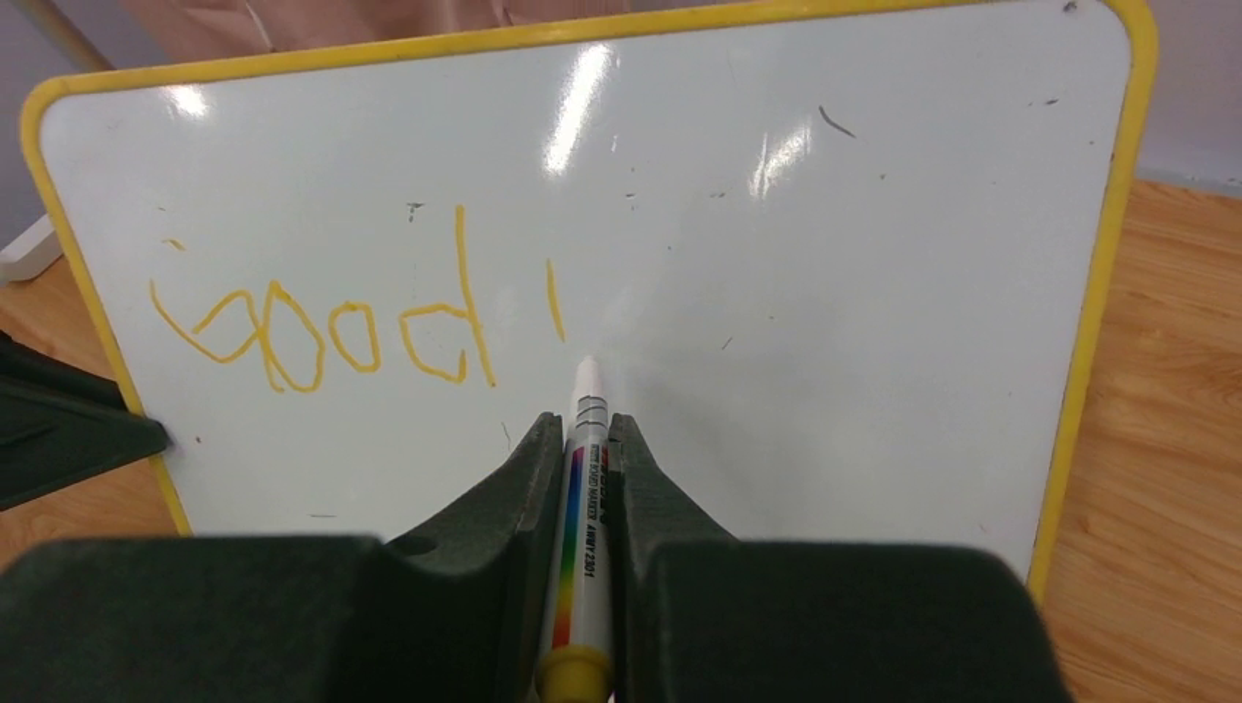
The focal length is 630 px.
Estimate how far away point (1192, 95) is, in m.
0.387
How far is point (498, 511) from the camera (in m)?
0.090
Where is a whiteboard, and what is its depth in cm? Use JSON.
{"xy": [796, 196], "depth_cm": 18.7}
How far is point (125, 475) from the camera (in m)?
0.416
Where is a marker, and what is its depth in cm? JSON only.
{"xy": [576, 665], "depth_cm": 7.6}
